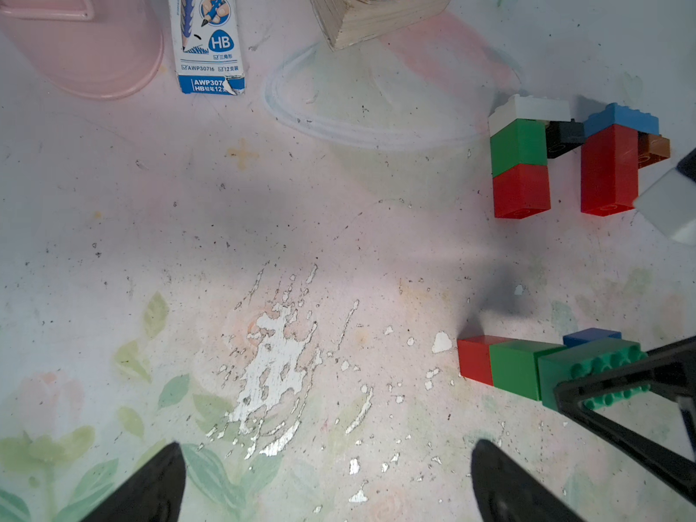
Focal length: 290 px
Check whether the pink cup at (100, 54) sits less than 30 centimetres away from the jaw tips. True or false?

True

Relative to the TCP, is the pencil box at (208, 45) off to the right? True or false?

False

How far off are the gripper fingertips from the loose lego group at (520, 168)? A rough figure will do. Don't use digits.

Twenty-eight centimetres

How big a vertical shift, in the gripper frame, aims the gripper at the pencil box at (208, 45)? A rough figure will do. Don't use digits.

Fourteen centimetres up

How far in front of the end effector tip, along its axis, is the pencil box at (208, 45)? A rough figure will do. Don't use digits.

Twenty-one centimetres

